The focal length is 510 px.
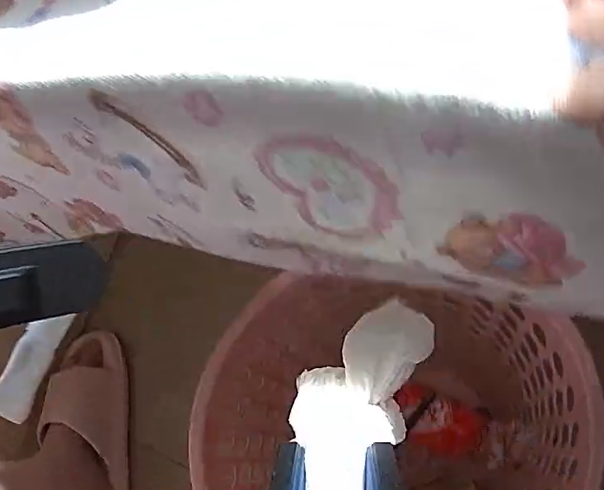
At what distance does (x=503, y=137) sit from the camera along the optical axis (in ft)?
0.28

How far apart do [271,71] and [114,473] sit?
0.54 m

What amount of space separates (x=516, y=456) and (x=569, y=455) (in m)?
0.13

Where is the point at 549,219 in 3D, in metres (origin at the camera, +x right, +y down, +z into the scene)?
(0.049, -0.006, 0.093)

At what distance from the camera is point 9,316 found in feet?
0.35

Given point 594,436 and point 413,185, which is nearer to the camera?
point 413,185

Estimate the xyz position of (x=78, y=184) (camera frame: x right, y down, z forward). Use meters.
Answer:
(-0.082, -0.025, 0.174)

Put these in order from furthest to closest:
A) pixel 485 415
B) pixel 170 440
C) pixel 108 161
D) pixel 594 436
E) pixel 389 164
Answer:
1. pixel 170 440
2. pixel 485 415
3. pixel 594 436
4. pixel 108 161
5. pixel 389 164

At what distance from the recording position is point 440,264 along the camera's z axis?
12.2 cm

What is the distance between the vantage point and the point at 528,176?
87 millimetres

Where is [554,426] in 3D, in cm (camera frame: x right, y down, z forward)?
(16.6, 11.5, 28.6)

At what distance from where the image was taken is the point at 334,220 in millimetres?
125

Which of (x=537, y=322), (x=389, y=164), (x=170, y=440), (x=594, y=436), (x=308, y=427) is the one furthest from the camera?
(x=170, y=440)

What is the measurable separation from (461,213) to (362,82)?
3.5 cm

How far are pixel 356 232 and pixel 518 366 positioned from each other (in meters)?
0.27

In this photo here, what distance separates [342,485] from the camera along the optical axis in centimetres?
11.3

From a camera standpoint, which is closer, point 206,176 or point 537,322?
point 206,176

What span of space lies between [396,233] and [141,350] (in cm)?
52.0

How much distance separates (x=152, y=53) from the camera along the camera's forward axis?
0.370 ft

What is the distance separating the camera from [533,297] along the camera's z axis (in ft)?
0.39

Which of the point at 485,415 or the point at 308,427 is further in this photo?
the point at 485,415

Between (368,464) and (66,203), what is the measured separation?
16.7 cm

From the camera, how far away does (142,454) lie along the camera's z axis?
528 mm
